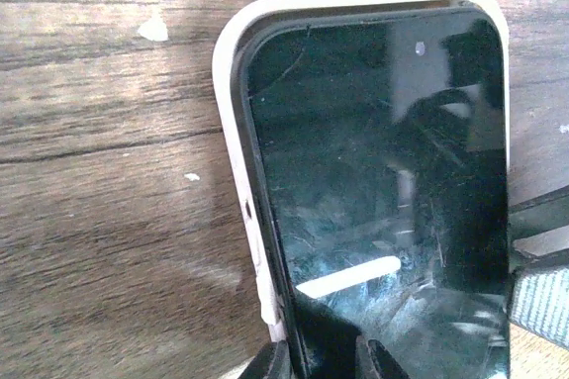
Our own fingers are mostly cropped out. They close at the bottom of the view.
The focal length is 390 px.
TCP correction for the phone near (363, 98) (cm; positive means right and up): (+0.9, +6.1)
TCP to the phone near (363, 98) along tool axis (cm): 1.5
